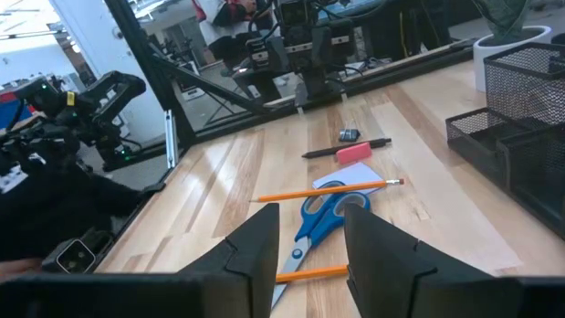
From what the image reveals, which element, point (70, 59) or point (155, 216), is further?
point (70, 59)

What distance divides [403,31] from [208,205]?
1360mm

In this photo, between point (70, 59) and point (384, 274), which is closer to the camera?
point (384, 274)

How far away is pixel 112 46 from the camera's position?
3.02m

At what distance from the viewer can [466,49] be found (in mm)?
645

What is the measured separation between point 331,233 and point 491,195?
0.548 feet

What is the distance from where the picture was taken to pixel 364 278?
85 mm

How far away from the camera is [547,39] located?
425mm

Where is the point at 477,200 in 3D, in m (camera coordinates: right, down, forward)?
(0.198, 0.042, 0.296)

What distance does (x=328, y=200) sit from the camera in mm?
356

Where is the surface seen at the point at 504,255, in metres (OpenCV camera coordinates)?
(0.181, 0.078, 0.237)

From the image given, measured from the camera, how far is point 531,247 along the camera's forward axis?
23.5cm

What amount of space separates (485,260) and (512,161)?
10.0 centimetres

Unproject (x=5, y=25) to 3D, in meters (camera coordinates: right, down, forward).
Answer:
(-3.086, -1.487, 3.304)

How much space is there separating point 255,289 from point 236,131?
71.3 centimetres

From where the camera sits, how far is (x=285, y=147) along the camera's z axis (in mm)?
572

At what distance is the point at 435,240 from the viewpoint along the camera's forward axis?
27.2 cm

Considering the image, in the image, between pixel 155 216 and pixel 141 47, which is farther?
pixel 141 47

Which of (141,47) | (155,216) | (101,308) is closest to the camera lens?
(101,308)

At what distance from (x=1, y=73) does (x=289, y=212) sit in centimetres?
429.2

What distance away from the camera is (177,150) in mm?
719

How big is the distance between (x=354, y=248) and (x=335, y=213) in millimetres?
252

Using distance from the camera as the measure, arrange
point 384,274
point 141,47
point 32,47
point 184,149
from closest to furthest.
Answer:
point 384,274 → point 141,47 → point 184,149 → point 32,47
